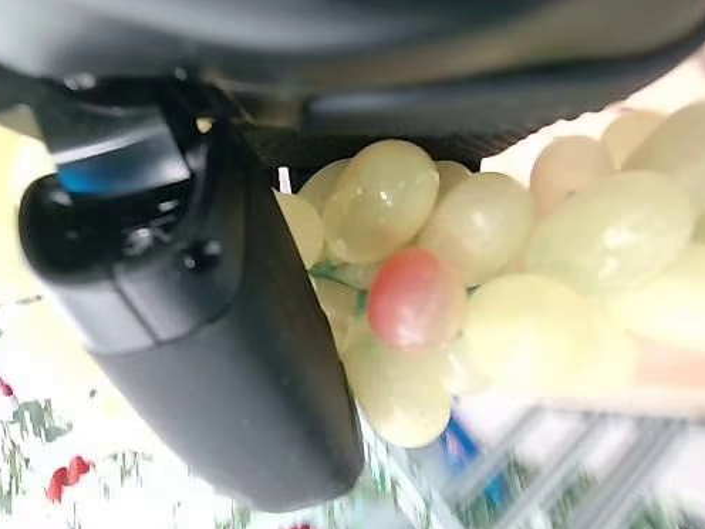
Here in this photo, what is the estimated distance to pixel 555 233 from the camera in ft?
0.328

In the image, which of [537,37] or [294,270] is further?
[294,270]

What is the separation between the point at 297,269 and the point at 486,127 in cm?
3.9

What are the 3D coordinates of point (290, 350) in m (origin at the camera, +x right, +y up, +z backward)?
(-0.011, -0.014, -0.071)

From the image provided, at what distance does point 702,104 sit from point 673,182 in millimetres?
22

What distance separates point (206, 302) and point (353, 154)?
56 millimetres

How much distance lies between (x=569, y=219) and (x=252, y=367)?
0.075 meters

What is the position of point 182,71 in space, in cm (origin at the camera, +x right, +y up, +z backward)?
(-2.1, 2.3, -5.2)

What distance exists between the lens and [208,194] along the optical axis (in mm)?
55

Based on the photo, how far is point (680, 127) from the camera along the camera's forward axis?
0.100m

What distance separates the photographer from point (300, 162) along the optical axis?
0.336 feet

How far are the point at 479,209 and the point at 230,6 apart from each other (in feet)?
0.235

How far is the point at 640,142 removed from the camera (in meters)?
0.104

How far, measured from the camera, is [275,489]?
0.079 m

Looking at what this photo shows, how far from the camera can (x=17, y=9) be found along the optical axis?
0.042 m

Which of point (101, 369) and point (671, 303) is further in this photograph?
point (671, 303)

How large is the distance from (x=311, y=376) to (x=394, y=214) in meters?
0.041

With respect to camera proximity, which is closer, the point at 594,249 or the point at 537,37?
the point at 537,37

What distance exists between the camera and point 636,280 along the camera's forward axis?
9.8 centimetres

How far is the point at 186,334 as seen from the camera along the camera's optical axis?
0.058 metres

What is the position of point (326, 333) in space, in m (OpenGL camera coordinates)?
(-0.005, -0.014, -0.085)
